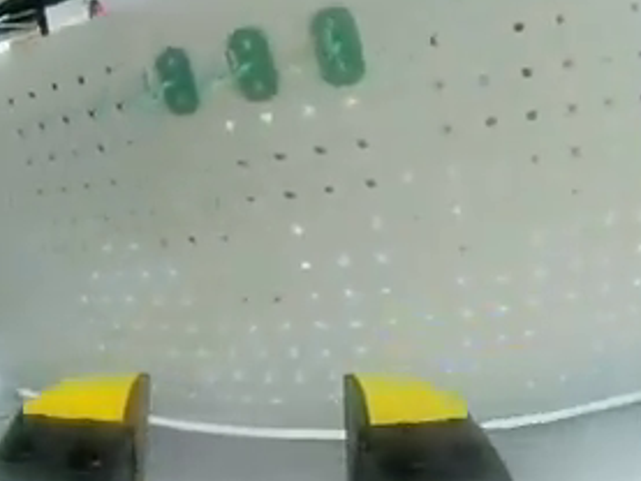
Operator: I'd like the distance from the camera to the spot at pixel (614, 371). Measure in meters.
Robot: 0.335 m
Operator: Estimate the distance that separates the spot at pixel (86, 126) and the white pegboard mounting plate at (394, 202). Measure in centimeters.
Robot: 21.6 cm
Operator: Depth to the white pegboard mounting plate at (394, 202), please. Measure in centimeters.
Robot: 29.8 cm
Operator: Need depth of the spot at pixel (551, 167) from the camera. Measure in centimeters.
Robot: 27.2 cm
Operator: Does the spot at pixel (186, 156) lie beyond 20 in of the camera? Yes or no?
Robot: no
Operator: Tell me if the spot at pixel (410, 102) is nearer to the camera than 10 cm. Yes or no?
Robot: no
